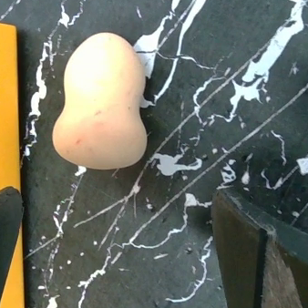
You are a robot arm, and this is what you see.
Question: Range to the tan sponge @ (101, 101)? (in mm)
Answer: Maybe 150 millimeters.

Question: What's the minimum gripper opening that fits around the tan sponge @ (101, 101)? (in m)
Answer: I'd say 0.030 meters.

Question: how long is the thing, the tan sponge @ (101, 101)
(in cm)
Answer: My estimate is 5.4 centimeters.

